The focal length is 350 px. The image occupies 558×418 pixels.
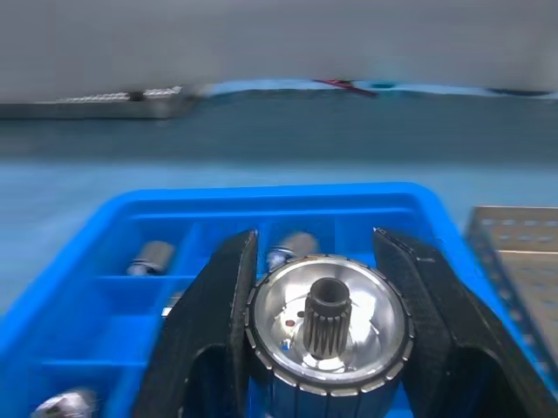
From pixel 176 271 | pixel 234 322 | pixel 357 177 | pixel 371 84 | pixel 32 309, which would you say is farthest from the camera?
pixel 371 84

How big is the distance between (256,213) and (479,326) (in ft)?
0.629

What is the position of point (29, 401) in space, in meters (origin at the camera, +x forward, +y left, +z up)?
(0.156, 0.116, -0.088)

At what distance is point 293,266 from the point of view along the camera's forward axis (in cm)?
8.5

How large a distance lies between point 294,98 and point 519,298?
1.627 ft

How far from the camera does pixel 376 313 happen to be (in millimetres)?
76

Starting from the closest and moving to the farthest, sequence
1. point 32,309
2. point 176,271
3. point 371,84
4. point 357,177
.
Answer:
point 32,309 → point 176,271 → point 357,177 → point 371,84

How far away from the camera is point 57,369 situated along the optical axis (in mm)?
165

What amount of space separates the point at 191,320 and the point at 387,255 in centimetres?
5.6

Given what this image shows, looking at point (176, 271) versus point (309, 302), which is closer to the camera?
point (309, 302)

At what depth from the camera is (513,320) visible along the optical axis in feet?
0.590

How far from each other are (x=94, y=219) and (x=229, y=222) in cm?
9.0

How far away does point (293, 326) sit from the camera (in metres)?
0.076

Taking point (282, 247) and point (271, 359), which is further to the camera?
point (282, 247)

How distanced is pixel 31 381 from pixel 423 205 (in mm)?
228

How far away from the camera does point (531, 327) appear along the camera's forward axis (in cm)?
16.6

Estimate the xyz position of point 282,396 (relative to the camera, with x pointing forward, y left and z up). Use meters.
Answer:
(0.067, 0.000, -0.037)

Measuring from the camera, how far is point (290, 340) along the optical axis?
0.241ft

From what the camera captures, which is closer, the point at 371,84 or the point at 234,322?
the point at 234,322

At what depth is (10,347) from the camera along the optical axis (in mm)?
153

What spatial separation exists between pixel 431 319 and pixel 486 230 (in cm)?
19.3

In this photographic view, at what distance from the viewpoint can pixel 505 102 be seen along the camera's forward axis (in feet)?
1.699

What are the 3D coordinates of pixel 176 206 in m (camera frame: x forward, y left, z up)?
(0.250, 0.077, 0.003)
